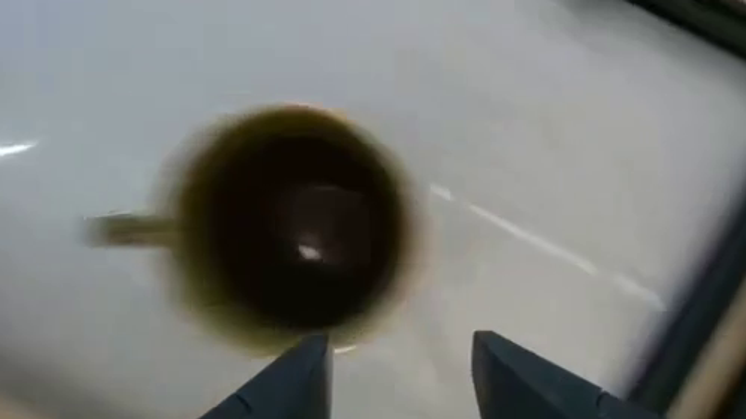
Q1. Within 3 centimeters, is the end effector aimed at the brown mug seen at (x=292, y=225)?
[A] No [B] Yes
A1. A

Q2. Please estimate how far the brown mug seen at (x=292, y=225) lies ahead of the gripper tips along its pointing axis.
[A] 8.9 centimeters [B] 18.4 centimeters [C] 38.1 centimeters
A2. B

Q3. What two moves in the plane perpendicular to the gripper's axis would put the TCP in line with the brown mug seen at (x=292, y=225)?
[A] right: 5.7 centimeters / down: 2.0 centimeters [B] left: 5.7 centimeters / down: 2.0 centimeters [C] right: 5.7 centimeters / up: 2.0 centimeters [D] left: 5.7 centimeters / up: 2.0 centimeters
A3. B

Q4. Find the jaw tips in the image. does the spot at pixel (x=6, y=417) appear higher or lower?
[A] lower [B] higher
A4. A

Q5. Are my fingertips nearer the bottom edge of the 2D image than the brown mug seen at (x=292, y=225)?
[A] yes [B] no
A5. A

